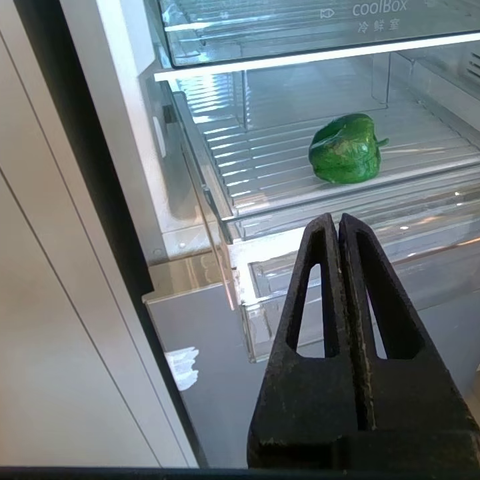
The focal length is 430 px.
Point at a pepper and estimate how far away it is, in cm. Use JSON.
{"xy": [345, 149], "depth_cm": 49.9}
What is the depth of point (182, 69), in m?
0.414
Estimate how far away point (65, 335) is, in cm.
55.8
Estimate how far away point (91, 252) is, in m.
0.501
